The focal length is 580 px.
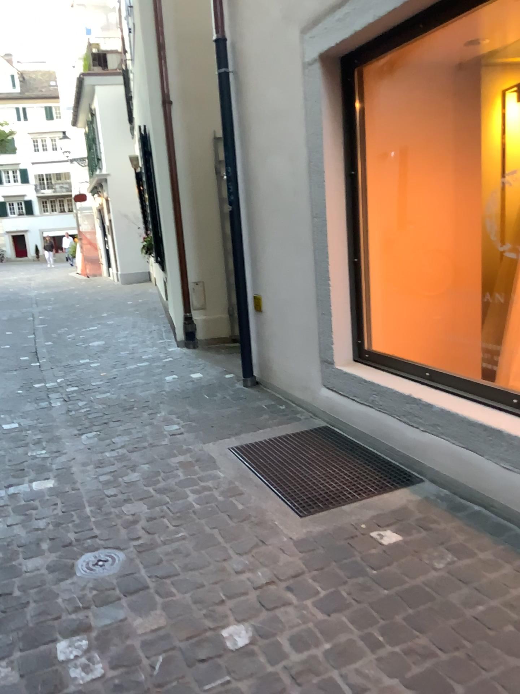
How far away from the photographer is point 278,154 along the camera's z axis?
360 centimetres

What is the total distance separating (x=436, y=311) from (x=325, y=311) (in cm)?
73

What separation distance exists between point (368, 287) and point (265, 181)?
1.07 metres

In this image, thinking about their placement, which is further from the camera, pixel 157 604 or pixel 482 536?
pixel 482 536

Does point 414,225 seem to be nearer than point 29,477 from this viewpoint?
No

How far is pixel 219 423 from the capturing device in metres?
3.73

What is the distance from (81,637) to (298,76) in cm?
292

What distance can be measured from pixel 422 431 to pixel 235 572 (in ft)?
3.62

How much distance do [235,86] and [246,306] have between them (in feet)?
5.22

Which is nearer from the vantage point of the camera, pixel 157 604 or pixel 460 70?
pixel 157 604

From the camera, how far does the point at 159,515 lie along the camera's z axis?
2.55 meters

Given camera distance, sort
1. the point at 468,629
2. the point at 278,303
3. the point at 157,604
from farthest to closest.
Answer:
the point at 278,303
the point at 157,604
the point at 468,629

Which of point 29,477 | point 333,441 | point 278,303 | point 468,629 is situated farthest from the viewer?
point 278,303

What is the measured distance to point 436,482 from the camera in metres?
2.60

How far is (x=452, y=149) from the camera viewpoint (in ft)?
11.2

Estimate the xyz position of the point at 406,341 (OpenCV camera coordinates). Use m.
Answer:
(0.90, 0.01, 3.51)

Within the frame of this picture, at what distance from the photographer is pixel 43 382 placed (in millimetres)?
4988

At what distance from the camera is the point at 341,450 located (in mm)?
3152

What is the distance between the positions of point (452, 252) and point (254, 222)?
1373 millimetres

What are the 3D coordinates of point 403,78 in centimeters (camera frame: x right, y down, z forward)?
(81, -145, 321)

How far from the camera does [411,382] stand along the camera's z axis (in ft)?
9.37

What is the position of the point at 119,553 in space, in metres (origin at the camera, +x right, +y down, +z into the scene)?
(-0.55, 0.84, 2.25)

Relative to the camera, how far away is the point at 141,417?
3.94 metres
